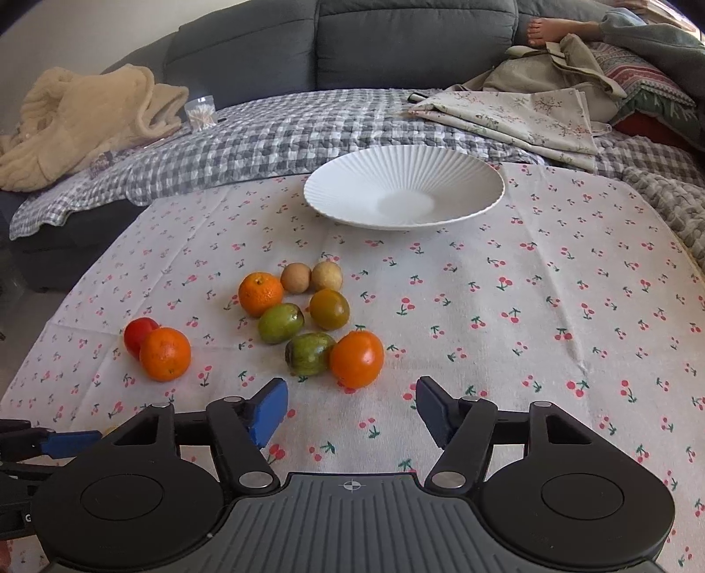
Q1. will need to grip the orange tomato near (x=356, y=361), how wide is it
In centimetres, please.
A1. It measures about 3.6 centimetres.

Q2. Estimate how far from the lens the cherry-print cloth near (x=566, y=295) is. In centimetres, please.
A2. It's 23.9 centimetres away.

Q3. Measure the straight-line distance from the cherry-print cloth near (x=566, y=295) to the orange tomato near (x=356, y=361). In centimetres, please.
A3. I'd say 19.0 centimetres.

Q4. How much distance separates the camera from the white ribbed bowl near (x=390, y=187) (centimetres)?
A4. I'd estimate 38.8 centimetres.

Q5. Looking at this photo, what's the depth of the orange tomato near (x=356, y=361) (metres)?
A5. About 0.199 metres from the camera.

